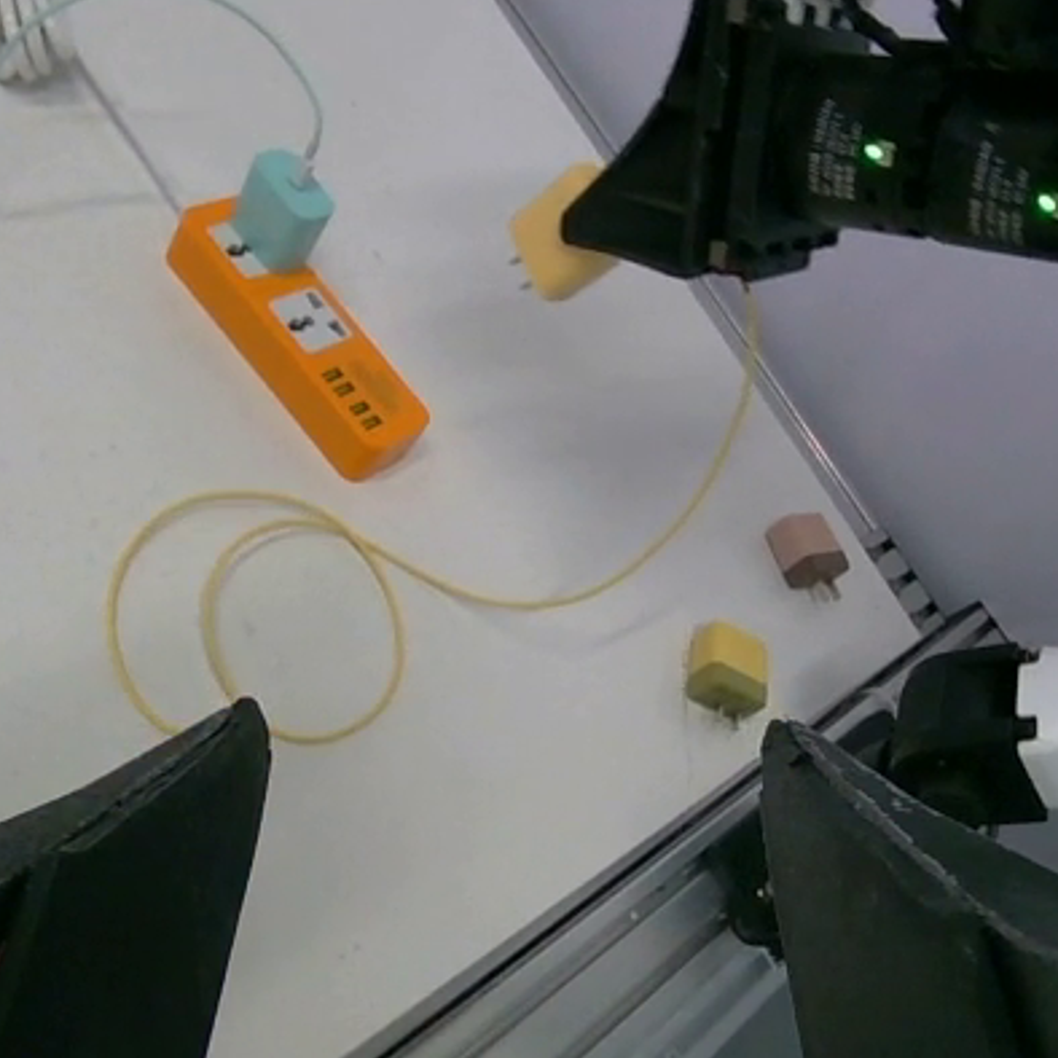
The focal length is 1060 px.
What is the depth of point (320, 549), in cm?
51.7
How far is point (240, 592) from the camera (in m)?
0.482
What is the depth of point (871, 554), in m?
0.809
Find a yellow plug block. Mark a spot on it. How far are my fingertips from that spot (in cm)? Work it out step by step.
Where the fingertips would meet: pixel (512, 738), depth ≈ 14.9 cm
Yellow plug block: pixel (562, 269), depth ≈ 45.4 cm
Ahead = object depth − fingertip depth = 45.4 − 14.9 = 30.5 cm
Right of the fingertips ≈ 0.9 cm
Down from the fingertips ≈ -16.6 cm
Distance = √(ahead² + right² + down²) = √(30.5² + 0.9² + (-16.6)²) = 34.7 cm
